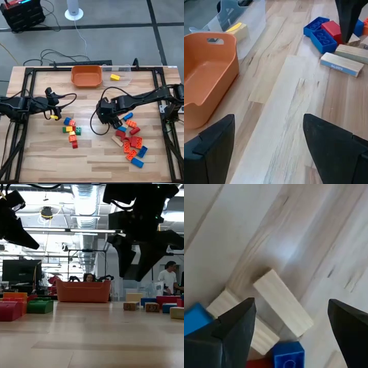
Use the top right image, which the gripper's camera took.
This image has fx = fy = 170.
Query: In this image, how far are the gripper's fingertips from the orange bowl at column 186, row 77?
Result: Around 334 mm to the orange bowl at column 186, row 77.
